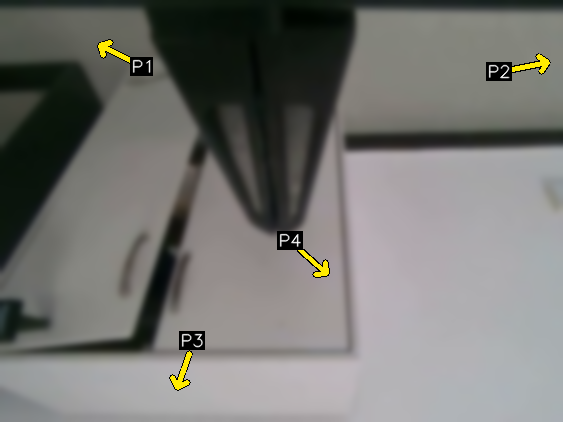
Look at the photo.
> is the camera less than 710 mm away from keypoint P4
yes
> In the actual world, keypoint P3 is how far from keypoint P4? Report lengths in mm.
237 mm
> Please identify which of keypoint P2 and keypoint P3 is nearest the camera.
keypoint P3
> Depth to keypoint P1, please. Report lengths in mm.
889 mm
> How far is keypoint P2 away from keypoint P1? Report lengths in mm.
1015 mm
